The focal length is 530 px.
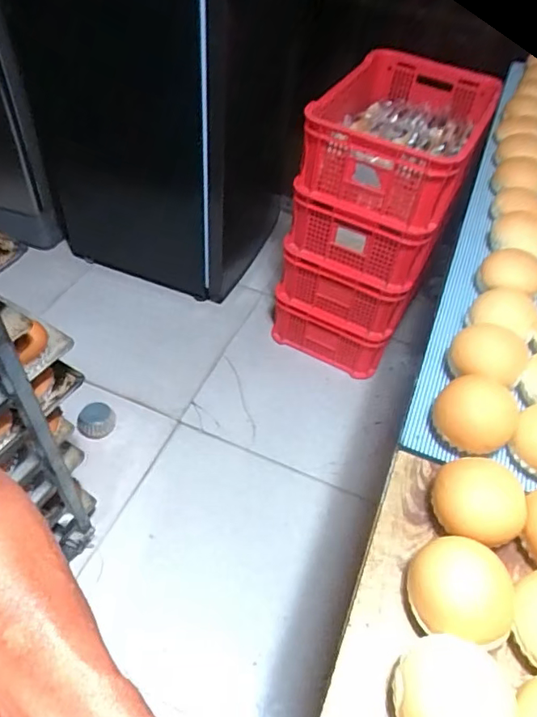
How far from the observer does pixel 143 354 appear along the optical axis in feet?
5.125

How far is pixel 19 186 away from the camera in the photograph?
1643mm

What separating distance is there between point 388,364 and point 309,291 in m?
0.364

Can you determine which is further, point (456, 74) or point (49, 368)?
point (456, 74)

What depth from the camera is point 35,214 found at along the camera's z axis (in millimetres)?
1688

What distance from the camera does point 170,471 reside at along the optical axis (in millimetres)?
1346

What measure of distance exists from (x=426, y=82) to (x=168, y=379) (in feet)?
3.541

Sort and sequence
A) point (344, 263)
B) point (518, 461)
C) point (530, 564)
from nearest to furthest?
1. point (530, 564)
2. point (518, 461)
3. point (344, 263)

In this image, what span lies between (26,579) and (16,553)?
0.015 metres

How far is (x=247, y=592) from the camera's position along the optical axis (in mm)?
1182

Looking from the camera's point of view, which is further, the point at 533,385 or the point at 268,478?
the point at 268,478

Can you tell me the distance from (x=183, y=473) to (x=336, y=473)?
39.4 centimetres

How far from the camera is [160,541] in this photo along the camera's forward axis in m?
1.242

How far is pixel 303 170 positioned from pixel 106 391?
2.597 ft

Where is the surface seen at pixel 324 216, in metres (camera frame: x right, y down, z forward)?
(0.136, -0.344, 1.272)

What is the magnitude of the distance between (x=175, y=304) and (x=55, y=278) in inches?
16.88

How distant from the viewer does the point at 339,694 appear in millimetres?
458

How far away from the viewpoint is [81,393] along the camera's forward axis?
145.8 cm

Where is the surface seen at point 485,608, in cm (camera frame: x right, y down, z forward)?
(19.1, 22.0, 46.3)

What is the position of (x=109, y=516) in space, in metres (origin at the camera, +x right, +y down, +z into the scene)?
(-0.383, 0.381, 1.267)

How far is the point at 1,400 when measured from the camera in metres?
0.790

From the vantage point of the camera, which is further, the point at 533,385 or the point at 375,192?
the point at 375,192

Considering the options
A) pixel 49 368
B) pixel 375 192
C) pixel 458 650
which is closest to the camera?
pixel 458 650
